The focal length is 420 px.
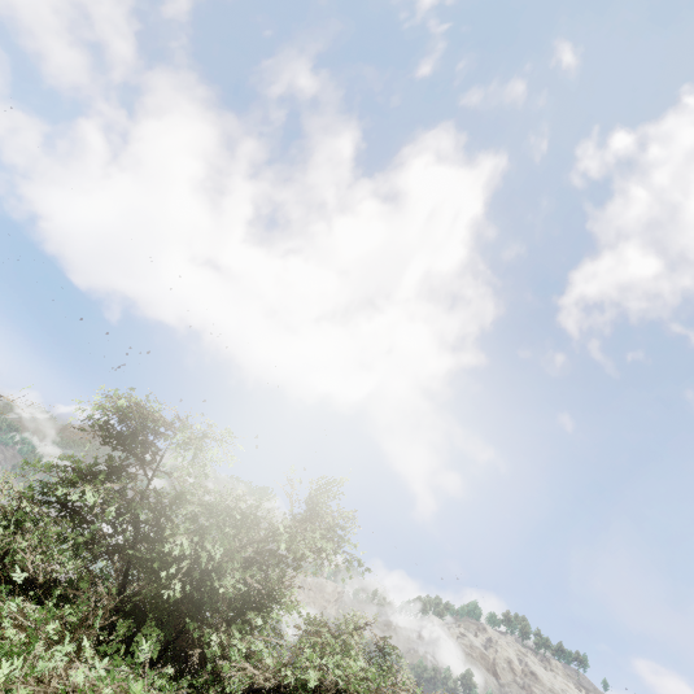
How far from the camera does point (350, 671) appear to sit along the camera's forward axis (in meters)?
3.89

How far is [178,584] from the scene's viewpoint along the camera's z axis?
3676mm

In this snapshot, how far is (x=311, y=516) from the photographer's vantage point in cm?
455

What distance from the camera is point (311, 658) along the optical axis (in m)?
3.81

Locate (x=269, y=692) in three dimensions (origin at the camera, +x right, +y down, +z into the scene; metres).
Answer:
(-0.83, 3.69, 4.26)

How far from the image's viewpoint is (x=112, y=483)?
4210mm

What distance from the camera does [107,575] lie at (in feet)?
13.0

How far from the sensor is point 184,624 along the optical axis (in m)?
4.36

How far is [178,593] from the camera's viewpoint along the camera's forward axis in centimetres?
382

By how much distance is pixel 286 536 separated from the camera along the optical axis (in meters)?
4.15

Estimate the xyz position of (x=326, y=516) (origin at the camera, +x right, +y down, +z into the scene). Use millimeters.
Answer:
(-270, 2159, 5129)
